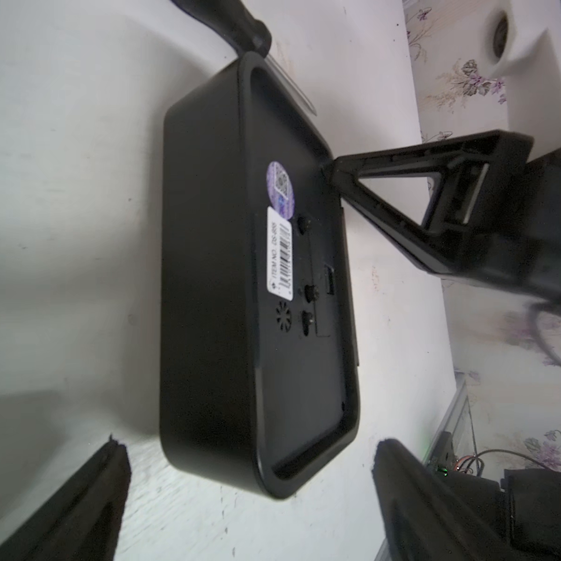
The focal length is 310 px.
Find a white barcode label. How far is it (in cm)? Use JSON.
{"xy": [280, 250], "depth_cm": 12.3}
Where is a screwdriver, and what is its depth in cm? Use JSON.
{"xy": [252, 38], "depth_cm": 17.3}
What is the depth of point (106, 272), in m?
0.12
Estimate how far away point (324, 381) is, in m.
0.14
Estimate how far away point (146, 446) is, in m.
0.12
